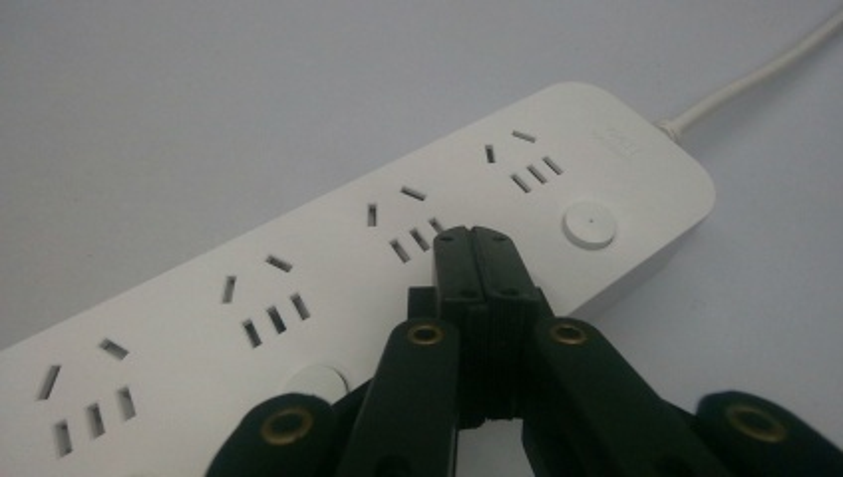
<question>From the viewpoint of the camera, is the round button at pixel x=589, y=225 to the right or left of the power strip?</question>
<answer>right</answer>
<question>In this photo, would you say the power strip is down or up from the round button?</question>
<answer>down</answer>
